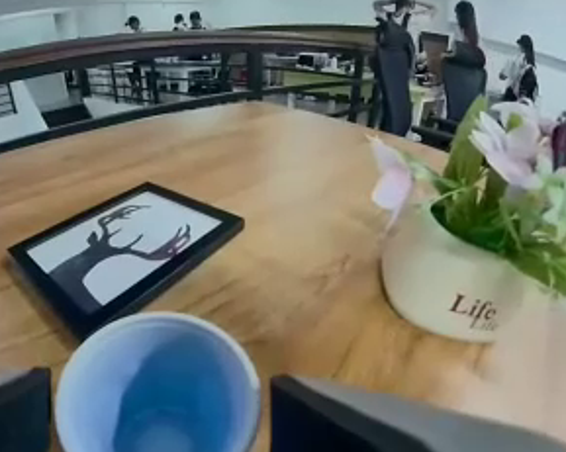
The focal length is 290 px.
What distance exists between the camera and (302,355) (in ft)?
0.685

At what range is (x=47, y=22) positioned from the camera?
137.77 inches

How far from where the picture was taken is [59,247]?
230mm

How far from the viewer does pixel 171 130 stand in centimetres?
63.7

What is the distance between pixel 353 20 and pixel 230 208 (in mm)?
5726

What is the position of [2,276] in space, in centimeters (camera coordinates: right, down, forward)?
(-25.3, 5.1, 18.8)

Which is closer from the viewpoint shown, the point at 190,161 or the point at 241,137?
the point at 190,161

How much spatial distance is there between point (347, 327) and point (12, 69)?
0.806 m

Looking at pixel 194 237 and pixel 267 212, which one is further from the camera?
pixel 267 212

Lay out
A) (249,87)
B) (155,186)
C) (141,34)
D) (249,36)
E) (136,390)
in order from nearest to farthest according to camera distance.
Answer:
(136,390) → (155,186) → (141,34) → (249,36) → (249,87)

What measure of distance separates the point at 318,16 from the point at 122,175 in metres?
5.859

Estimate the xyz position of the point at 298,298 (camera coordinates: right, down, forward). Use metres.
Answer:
(0.015, 0.060, 0.255)

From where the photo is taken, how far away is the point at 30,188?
0.332 meters

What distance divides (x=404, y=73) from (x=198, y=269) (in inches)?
78.12

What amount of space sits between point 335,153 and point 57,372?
1.825 ft

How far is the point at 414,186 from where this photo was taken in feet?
0.727

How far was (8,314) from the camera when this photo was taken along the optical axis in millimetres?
161

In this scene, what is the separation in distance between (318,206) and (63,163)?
44.0cm

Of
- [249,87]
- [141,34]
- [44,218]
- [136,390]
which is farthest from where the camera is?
[249,87]

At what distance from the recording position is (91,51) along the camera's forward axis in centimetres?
58.1

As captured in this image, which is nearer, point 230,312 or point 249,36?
point 230,312

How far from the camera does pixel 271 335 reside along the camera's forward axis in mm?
217

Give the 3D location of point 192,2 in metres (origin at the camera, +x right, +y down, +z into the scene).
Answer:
(-1.520, -4.852, 5.358)
